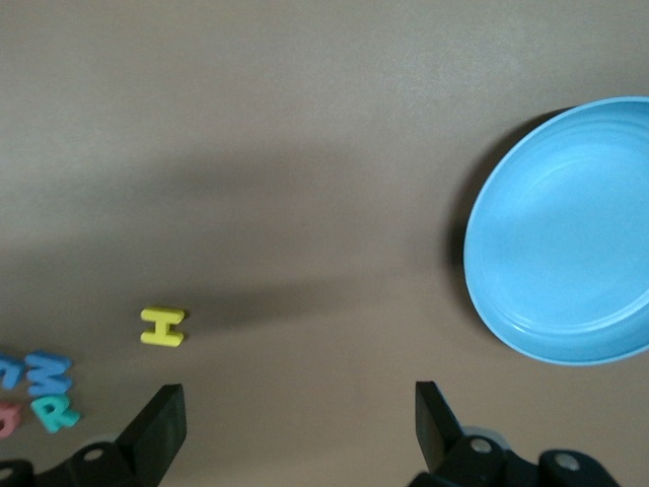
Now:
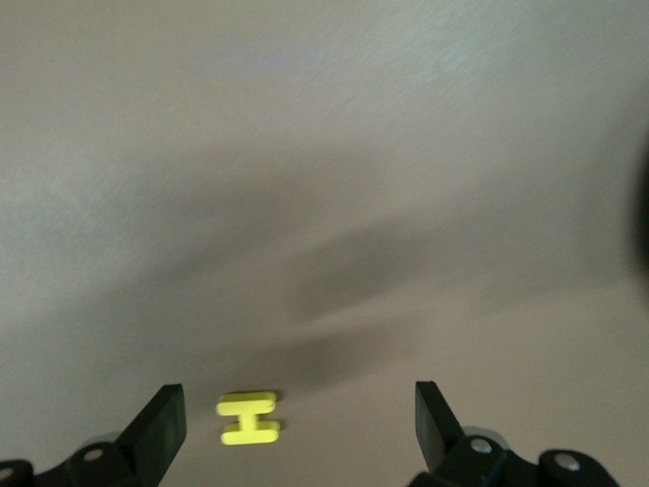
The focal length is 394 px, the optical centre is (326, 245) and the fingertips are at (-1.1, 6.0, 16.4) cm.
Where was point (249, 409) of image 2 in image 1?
[164, 318]
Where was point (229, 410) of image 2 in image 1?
[149, 316]
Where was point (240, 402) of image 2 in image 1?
[159, 312]
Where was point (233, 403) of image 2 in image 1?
[153, 312]
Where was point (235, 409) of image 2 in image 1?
[154, 316]
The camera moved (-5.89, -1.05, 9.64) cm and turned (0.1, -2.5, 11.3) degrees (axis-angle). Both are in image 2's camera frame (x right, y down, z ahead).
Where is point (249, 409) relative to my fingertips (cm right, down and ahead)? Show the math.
In image 1: (164, 318)
Lens distortion: small
Corrected for the turn = (164, 318) rotated by (-0.1, 2.5, -11.3) degrees = (201, 346)
Parallax in y = 346 − 409 = -63 px
Pixels from centre = 346 − 245 = 101 px
Depth = (focal length × move down − pixels from centre × move ahead) / parallax = (394 × (-1.05) − 101 × 9.64) / (-63) = (-413.7 − 973.64) / (-63) = -1387.34 / (-63) = 22.0 cm
Right of the camera = (x − centre x) × depth / focal length = (249 − 326) × 22.0 / 394 = -4.3 cm
Down from the camera = (y − centre y) × depth / focal length = (409 − 245) × 22.0 / 394 = 9.2 cm
Offset = (right, down, depth) − fingertips = (-4.3, 9.2, 22.0) − (-1.1, 6.0, 16.4) = (-3.2, 3.2, 5.6) cm
Is that point where the fingertips would close? no
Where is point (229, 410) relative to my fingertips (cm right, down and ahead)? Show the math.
In image 1: (149, 316)
Lens distortion: small
Corrected for the turn = (149, 316) rotated by (-0.1, 2.5, -11.3) degrees = (186, 347)
Parallax in y = 347 − 410 = -63 px
Pixels from centre = 347 − 245 = 102 px
Depth = (focal length × move down − pixels from centre × move ahead) / parallax = (394 × (-1.05) − 102 × 9.64) / (-63) = (-413.7 − 983.28) / (-63) = -1396.98 / (-63) = 22.2 cm
Right of the camera = (x − centre x) × depth / focal length = (229 − 326) × 22.2 / 394 = -5.5 cm
Down from the camera = (y − centre y) × depth / focal length = (410 − 245) × 22.2 / 394 = 9.3 cm
Offset = (right, down, depth) − fingertips = (-5.5, 9.3, 22.2) − (-1.1, 6.0, 16.4) = (-4.4, 3.3, 5.8) cm
Is that point where the fingertips would close? no
